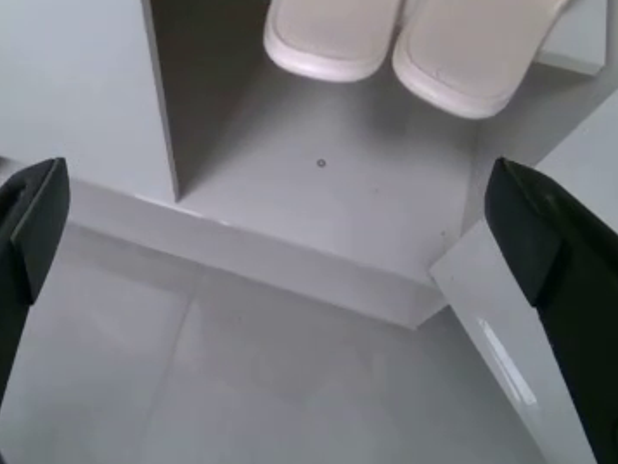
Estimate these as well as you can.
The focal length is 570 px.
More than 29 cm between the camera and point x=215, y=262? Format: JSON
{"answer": true}
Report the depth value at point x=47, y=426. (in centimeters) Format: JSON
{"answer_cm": 60.1}
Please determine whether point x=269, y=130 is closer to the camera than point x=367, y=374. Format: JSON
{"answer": true}
